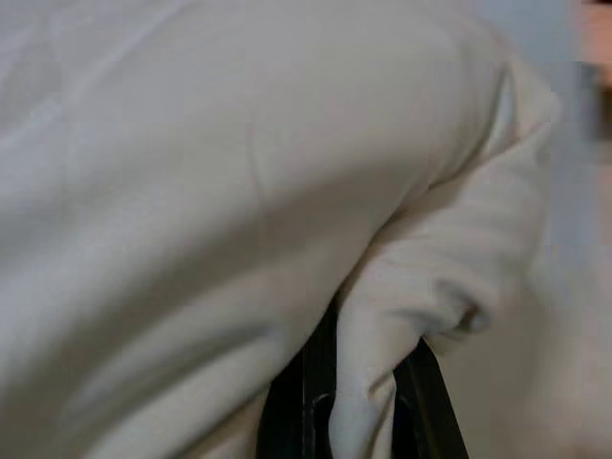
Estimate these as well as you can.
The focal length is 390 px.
Input: I need the actual distance from point column 221, row 183 to point column 350, row 96, not the on-screen one.
Output: From point column 221, row 183 to point column 350, row 96 it is 3.2 centimetres.
Input: For the log: distance between point column 415, row 358 and point column 356, row 306?
Output: Going straight from point column 415, row 358 to point column 356, row 306 covers 1.4 centimetres.
Input: Estimate depth: point column 356, row 306.
Output: The distance between the lens and point column 356, row 306 is 7.2 centimetres.
Input: How far are point column 174, row 401 and point column 319, row 188 from each other?
Output: Point column 319, row 188 lies at a distance from point column 174, row 401 of about 4.3 centimetres.
Input: Along the viewing direction, how far away is point column 350, row 96?
Output: Point column 350, row 96 appears at a camera distance of 7.7 centimetres.
Input: 2.6 centimetres: is point column 221, row 183 farther than that from the camera?
Output: yep
Input: Does point column 310, row 354 fall at a range of less than 11 centimetres from the camera?
Output: yep
